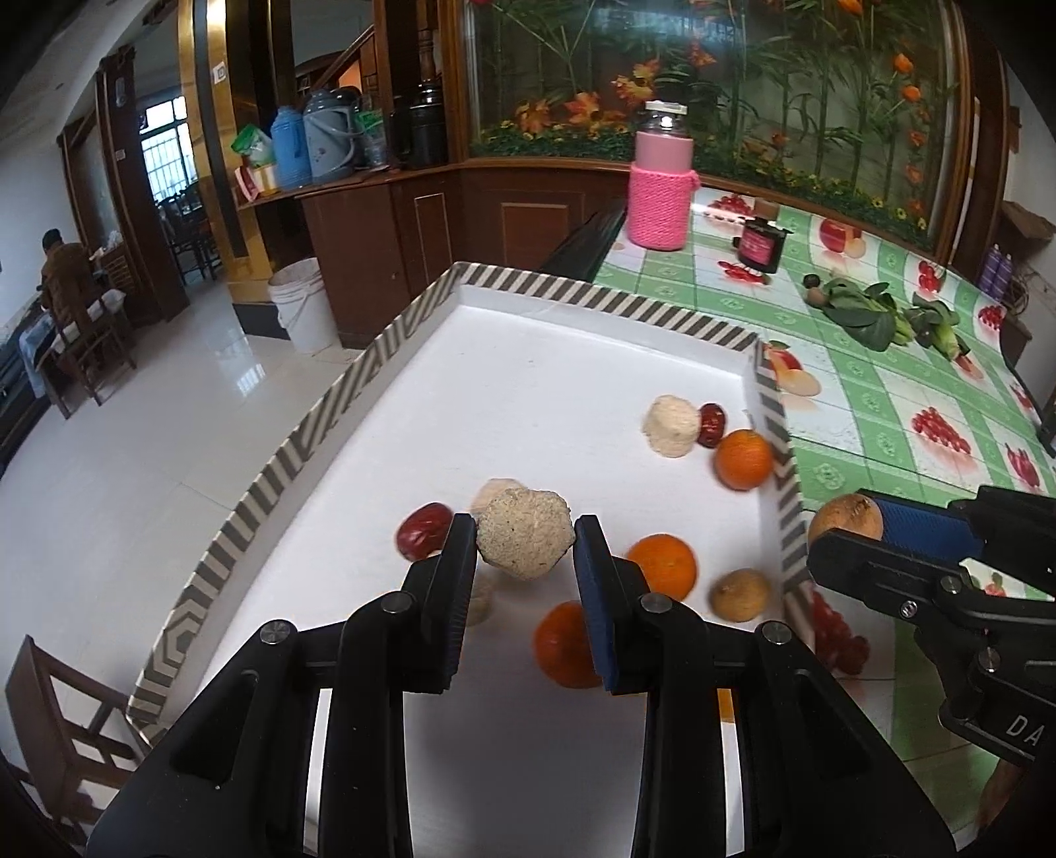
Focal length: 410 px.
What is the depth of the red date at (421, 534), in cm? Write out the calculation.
Actual size ≈ 2.8 cm
Edges: (400, 554), (451, 508)
Size in pixels = √((451 − 400)² + (554 − 508)²) = 69 px
Depth = focal length × actual size / size in pixels = 410 × 2.8 / 69 = 16.6 cm
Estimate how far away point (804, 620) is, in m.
0.116
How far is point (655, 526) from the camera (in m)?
0.180
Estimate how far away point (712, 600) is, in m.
0.149
